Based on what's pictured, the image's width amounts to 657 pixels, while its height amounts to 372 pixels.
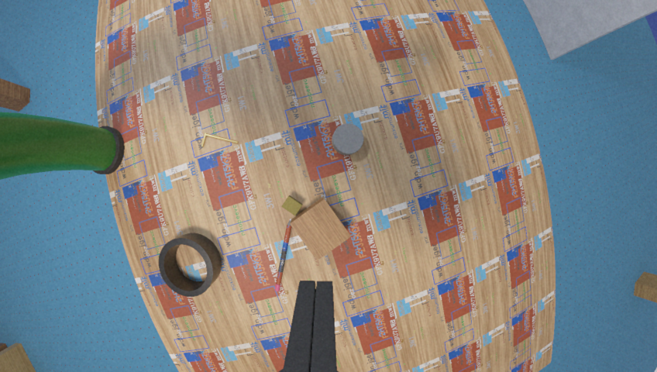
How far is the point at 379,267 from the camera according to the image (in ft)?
1.50

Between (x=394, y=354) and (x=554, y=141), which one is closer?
(x=394, y=354)

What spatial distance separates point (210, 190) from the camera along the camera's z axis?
43.3cm

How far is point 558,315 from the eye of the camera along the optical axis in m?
1.18

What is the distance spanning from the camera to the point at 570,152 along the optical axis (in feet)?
3.83

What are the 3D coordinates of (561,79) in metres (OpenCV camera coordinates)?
(1.362, -0.623, 1.165)

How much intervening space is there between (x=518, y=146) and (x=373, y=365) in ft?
1.70

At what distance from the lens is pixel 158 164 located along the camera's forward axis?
0.42 m

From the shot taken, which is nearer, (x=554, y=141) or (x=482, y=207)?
(x=482, y=207)

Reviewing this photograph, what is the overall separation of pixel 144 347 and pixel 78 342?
528mm

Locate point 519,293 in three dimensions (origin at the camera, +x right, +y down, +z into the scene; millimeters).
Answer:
(415, 233, 483)

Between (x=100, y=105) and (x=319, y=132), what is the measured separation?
44.4 cm

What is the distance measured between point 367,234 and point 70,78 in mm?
1625

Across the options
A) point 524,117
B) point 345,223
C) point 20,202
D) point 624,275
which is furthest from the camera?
point 624,275

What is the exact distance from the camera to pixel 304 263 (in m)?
0.45

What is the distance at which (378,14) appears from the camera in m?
0.45

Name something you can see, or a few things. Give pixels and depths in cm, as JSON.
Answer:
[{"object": "block", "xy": [292, 205], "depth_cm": 41.7}, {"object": "cylinder", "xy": [347, 139], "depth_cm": 42.6}, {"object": "pen", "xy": [283, 256], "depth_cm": 43.5}, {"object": "hex key", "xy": [218, 138], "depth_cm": 42.9}]

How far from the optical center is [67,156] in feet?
0.89
